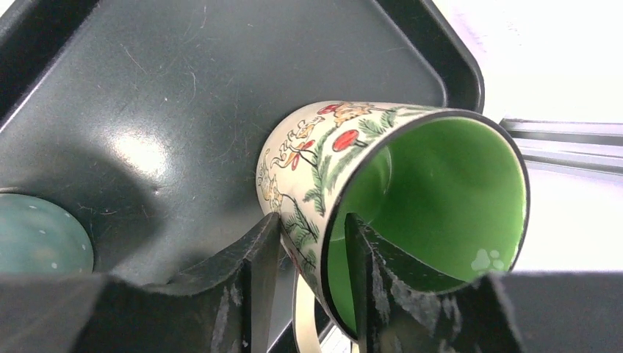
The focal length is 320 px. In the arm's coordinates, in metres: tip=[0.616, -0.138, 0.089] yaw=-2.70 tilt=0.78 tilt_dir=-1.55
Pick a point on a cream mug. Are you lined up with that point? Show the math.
Cream mug: pixel (345, 147)
Where the gripper would land if it went straight down: (274, 190)
Gap right in the picture: about 0.001 m
Gap up in the picture: about 0.035 m
Picture right, in the arm's axes = (cos(yaw), sin(yaw)) = (cos(-2.70), sin(-2.70)) = (-0.904, -0.427)
Picture up, in the arm's axes = (-sin(yaw), cos(yaw)) = (0.427, -0.904)
Move = gap right * picture right + gap up * picture up = 0.001 * (-0.904, -0.427) + 0.035 * (0.427, -0.904) = (0.014, -0.032) m
Target = tip + move = (0.616, -0.138) + (0.014, -0.032) = (0.630, -0.170) m
Length of the move = sqrt(0.014^2 + (-0.032)^2) = 0.035 m
Lined up (within 0.02 m)? 0.035 >= 0.02, so no
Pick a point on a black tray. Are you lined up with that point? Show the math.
Black tray: pixel (147, 88)
Where the gripper would land if it went straight down: (274, 190)
Gap right in the picture: about -0.071 m
Gap up in the picture: about 0.065 m
Picture right, in the arm's axes = (cos(yaw), sin(yaw)) = (cos(-2.70), sin(-2.70)) = (-0.904, -0.427)
Picture up, in the arm's axes = (-sin(yaw), cos(yaw)) = (0.427, -0.904)
Move = gap right * picture right + gap up * picture up = -0.071 * (-0.904, -0.427) + 0.065 * (0.427, -0.904) = (0.092, -0.028) m
Target = tip + move = (0.616, -0.138) + (0.092, -0.028) = (0.708, -0.166) m
Length of the move = sqrt(0.092^2 + (-0.028)^2) = 0.096 m
Lined up (within 0.02 m)? 0.096 >= 0.02, so no
